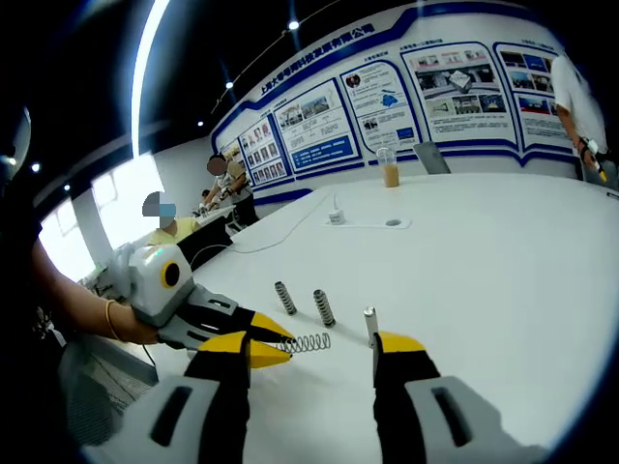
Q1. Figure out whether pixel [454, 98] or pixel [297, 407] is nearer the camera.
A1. pixel [297, 407]

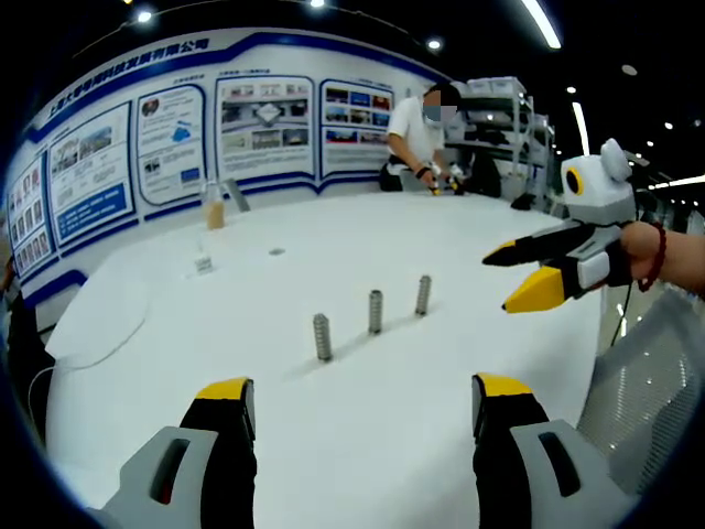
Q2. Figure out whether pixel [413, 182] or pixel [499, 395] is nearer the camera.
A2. pixel [499, 395]

